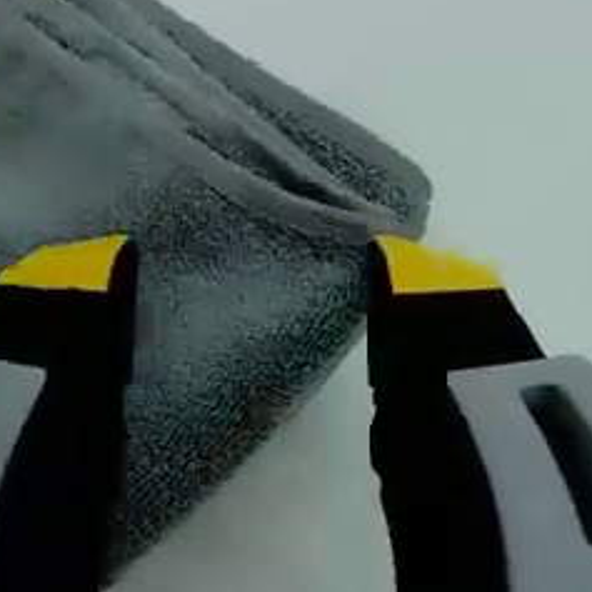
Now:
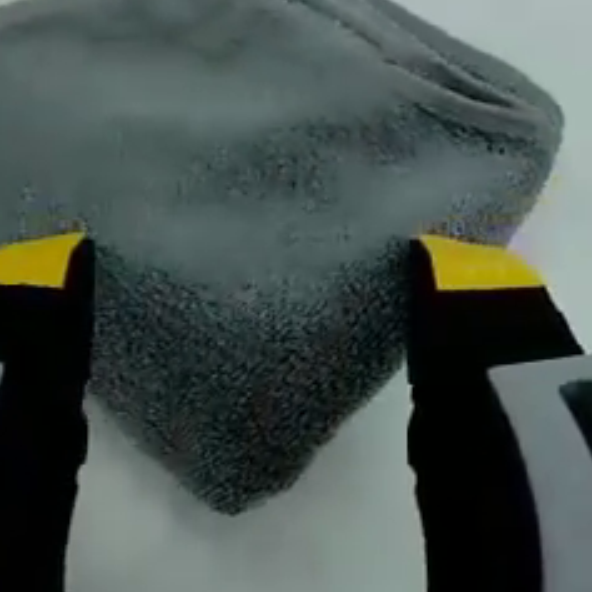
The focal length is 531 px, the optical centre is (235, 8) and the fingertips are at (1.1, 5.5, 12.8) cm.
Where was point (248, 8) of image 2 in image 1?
[38, 67]
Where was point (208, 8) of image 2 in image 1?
out of view
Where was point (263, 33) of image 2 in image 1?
[57, 102]
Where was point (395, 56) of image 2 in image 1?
[209, 127]
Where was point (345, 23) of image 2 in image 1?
[148, 85]
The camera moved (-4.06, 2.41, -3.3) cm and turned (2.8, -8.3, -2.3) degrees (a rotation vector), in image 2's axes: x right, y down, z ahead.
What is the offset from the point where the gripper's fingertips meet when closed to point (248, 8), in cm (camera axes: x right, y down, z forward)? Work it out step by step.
In image 1: (38, 67)
Lens distortion: small
With the camera's turn undone = (38, 67) rotated by (-2.8, 8.3, 2.3) degrees = (118, 84)
Parallax in x = 118 - 248 = -130 px
Pixels from centre = 118 - 235 = -117 px
Depth = (focal length × move right - pixels from centre × move ahead) / parallax = (531 × (-4.06) - (-117) × (-3.3)) / (-130) = (-2155.86 - 386.1) / (-130) = -2541.96 / (-130) = 19.6 cm
Right of the camera = (x - centre x) × depth / focal length = (248 - 235) × 19.6 / 531 = 0.5 cm
Down from the camera = (y - centre y) × depth / focal length = (8 - 8) × 19.6 / 531 = 0.0 cm
From the fingertips = (right, down, depth) - fingertips = (0.5, 0.0, 19.6) - (1.1, 5.5, 12.8) = (-0.6, -5.5, 6.8) cm
Between the fingers? no
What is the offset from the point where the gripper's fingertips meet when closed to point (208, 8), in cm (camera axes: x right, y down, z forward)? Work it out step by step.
In image 1: out of view, so can't triangulate
Estimated depth ≈ 20.0 cm
Right of the camera = (x - centre x) × depth / focal length = (208 - 235) × 20.0 / 531 = -1.0 cm
Down from the camera = (y - centre y) × depth / focal length = (8 - 8) × 20.0 / 531 = 0.0 cm
From the fingertips = (right, down, depth) - fingertips = (-1.0, 0.0, 20.0) - (1.1, 5.5, 12.8) = (-2.1, -5.5, 7.2) cm
Between the fingers? no
